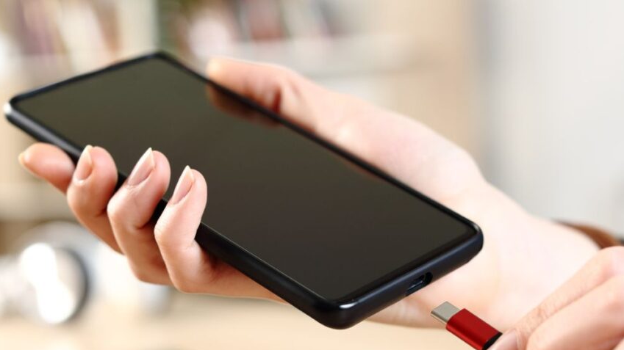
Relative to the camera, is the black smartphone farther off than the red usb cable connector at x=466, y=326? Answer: yes
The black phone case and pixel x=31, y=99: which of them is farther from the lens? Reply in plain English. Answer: Pixel x=31, y=99 is further.
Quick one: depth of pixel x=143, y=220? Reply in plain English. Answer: Its depth is about 42.0 cm.
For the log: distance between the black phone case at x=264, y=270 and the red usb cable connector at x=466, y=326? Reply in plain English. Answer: The distance is about 6.6 cm.
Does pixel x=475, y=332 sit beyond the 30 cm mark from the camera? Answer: yes
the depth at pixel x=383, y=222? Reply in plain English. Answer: The depth is 42.1 cm.
